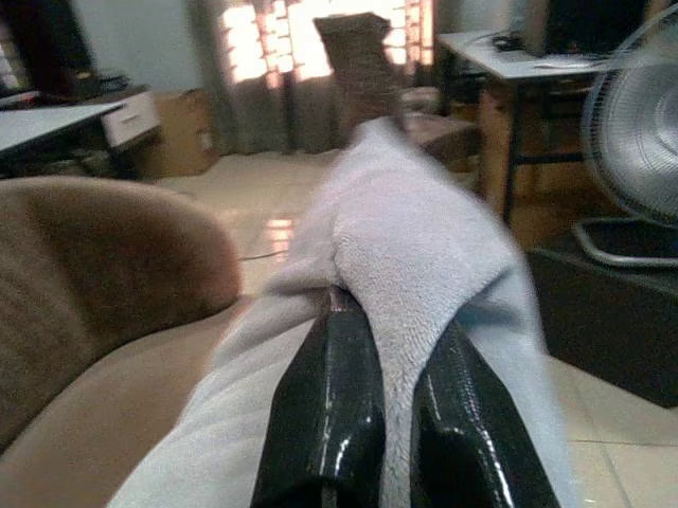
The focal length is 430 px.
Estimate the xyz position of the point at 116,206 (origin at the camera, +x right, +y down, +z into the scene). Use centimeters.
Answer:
(-41.2, -9.0, 77.9)

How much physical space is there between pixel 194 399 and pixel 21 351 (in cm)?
71.1

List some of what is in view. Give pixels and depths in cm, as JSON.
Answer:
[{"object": "grey fabric", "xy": [412, 254], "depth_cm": 8.6}]

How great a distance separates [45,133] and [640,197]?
130.5 centimetres

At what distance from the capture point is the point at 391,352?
6.8 cm

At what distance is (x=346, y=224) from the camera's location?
0.335ft

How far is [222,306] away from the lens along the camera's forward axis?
0.873m

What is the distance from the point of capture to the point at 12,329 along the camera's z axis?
0.662m

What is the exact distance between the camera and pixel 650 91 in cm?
83.8

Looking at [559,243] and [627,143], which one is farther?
[559,243]

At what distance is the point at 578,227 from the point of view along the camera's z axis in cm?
102.7

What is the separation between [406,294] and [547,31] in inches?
51.72

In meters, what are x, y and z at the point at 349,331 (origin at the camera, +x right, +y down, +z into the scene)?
(0.001, 0.012, 0.070)

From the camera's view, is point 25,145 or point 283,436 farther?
point 25,145

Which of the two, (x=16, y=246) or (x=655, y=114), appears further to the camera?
(x=655, y=114)

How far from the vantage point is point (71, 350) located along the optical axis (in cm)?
74.9

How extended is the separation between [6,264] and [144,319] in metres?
0.239

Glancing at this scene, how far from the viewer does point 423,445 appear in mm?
60
